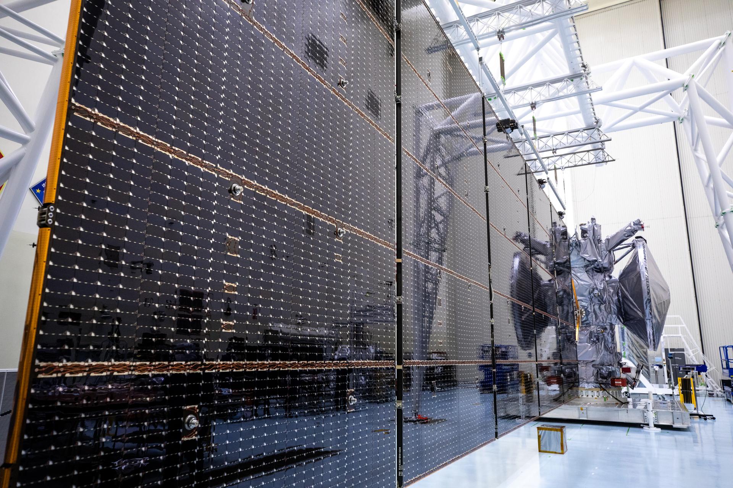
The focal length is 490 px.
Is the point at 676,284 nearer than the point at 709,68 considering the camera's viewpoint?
No

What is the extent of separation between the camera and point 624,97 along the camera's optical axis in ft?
47.2

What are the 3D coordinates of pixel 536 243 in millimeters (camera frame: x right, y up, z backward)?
(3535, 12, -10148)

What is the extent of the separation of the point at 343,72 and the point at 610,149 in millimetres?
24780

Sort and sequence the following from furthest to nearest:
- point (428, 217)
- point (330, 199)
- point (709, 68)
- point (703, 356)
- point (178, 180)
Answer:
point (703, 356) > point (709, 68) > point (428, 217) > point (330, 199) > point (178, 180)

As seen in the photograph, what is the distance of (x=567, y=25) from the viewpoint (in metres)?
10.2

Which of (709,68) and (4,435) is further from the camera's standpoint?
(709,68)

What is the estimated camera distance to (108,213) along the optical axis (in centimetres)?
175

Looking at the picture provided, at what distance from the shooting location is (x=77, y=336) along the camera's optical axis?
5.29ft

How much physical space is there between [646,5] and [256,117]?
28678 mm

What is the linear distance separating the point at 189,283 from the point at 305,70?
5.31 feet

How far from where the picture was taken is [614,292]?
46.5ft

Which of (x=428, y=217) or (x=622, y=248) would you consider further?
(x=622, y=248)

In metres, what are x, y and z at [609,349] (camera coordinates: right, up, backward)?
(7.10, -3.07, -14.24)

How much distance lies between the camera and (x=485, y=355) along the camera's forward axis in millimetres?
6180

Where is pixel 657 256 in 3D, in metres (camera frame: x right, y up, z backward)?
(13.46, -0.57, -22.61)

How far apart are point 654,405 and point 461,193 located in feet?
26.9

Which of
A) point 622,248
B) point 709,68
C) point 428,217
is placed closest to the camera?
point 428,217

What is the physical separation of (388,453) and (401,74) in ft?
10.5

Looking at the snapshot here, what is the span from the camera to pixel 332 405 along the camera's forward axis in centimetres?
299

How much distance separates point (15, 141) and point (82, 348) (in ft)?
14.0

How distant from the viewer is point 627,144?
2408 cm

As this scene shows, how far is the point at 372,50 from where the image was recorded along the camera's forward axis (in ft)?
13.1
